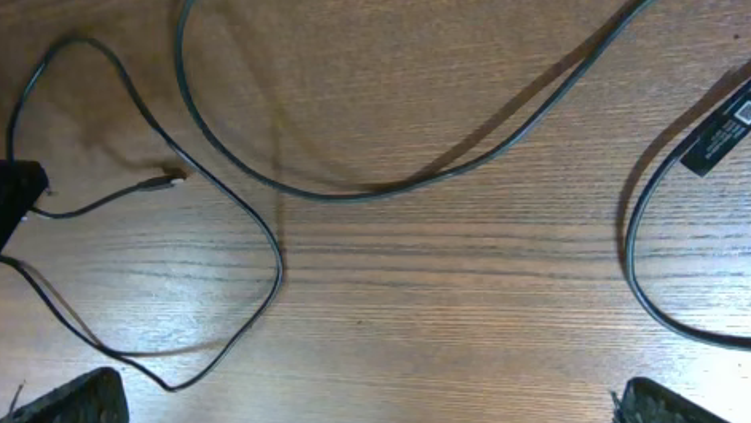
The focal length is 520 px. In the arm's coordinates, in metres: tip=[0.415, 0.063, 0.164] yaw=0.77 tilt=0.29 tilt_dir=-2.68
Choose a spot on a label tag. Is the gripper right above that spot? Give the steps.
Label tag: at (729, 123)
Going straight down, the gripper lands at: (475, 169)
Gap right in the picture ≈ 0.101 m
Gap up in the picture ≈ 0.029 m
Picture right, in the arm's axes = (cos(yaw), sin(yaw)) = (cos(0.77), sin(0.77)) = (0.718, 0.696)
Picture up, in the arm's axes = (-sin(yaw), cos(yaw)) = (-0.696, 0.718)
Move = gap right × picture right + gap up × picture up = 0.101 × (0.718, 0.696) + 0.029 × (-0.696, 0.718) = (0.052, 0.091) m
Goal = tip + move = (0.415, 0.063) + (0.052, 0.091) = (0.467, 0.154) m
Length of the move = √(0.052² + 0.091²) = 0.105 m
Lined up (within 0.02 m)? 0.105 ≥ 0.02, so no
